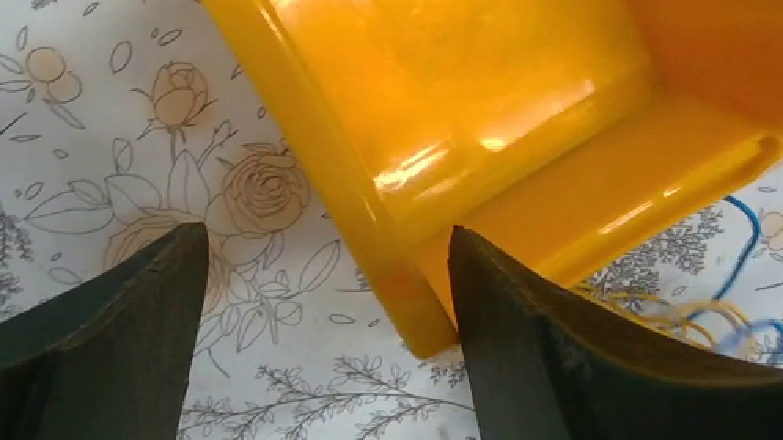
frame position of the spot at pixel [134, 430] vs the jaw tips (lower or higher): lower
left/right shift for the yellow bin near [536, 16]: 6.4 centimetres right
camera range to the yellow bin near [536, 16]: 19.0 centimetres
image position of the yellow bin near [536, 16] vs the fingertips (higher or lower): higher
